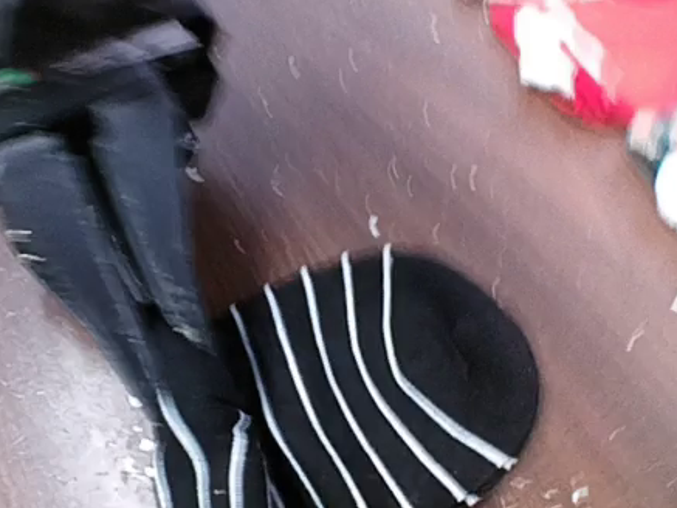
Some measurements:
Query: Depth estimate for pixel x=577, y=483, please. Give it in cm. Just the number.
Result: 12.9
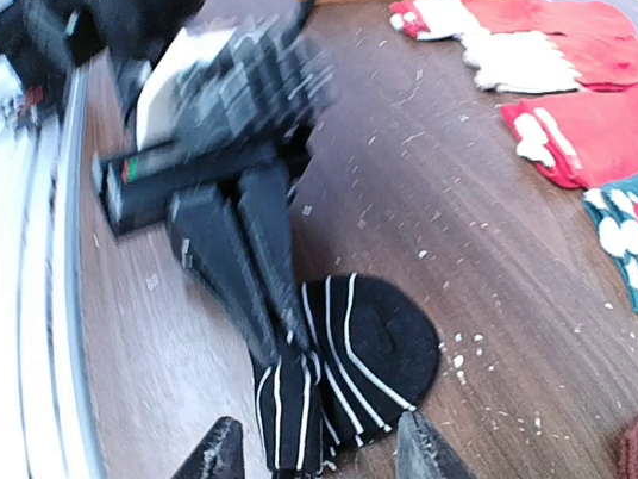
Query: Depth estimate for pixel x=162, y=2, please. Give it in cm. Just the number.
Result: 14.0
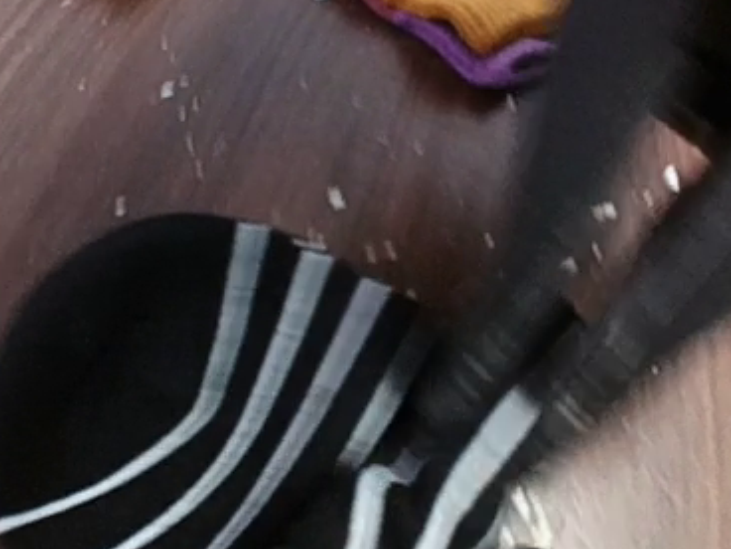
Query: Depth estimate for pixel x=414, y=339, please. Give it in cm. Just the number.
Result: 13.3
